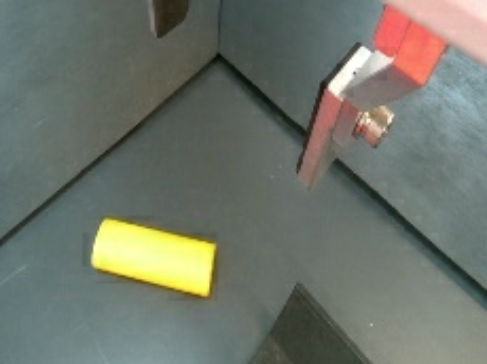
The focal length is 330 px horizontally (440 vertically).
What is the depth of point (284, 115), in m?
0.375
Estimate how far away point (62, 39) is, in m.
0.315
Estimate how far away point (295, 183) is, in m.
0.334
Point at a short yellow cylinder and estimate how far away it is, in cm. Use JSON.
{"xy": [155, 259], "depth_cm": 27.2}
